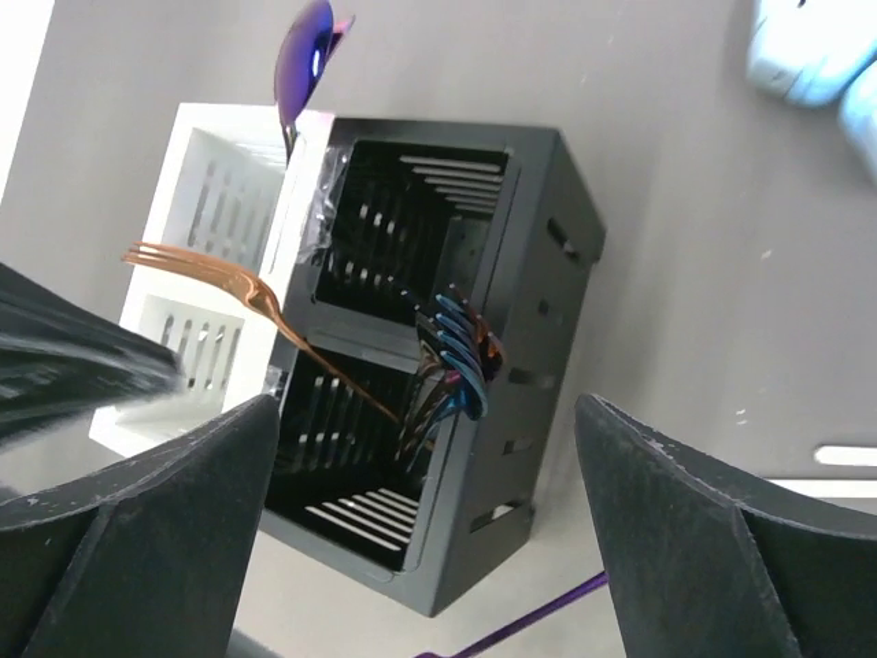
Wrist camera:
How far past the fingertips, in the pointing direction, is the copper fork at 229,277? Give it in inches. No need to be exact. That'd be 3 inches.
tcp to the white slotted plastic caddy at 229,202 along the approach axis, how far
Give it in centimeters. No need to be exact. Around 18 centimeters forward.
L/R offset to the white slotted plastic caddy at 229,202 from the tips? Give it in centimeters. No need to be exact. Something like 12 centimeters to the left.
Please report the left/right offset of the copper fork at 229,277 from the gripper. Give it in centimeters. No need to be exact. It's 8 centimeters to the left.
